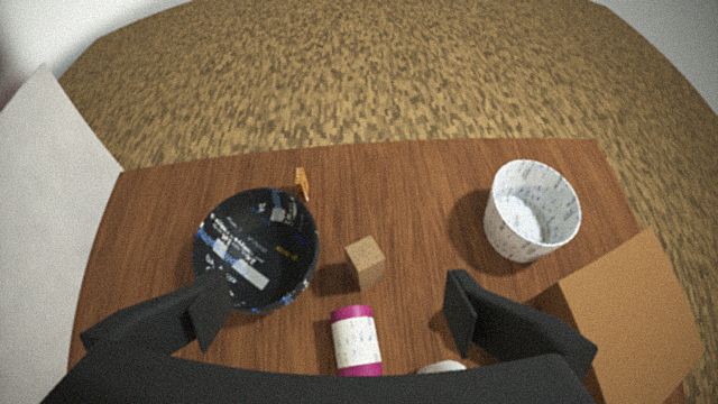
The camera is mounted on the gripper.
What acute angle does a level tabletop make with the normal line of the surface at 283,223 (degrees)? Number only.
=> 45
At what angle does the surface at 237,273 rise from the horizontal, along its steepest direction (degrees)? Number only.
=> 34
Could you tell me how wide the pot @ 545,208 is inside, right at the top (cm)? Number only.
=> 14
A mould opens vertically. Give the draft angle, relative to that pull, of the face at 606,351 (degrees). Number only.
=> 90
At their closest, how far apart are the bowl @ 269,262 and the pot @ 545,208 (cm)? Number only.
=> 23
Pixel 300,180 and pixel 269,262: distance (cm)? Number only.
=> 13
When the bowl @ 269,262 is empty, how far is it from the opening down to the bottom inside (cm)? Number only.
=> 8
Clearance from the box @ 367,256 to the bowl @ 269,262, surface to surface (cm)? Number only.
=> 3
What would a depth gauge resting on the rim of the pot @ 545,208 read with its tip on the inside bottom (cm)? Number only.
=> 8
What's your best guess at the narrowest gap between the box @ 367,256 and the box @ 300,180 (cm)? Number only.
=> 13
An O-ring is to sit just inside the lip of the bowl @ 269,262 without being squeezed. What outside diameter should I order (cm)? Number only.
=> 17
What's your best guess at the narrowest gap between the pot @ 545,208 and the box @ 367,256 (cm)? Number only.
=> 16
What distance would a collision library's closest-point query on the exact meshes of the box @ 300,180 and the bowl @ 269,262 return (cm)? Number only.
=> 3
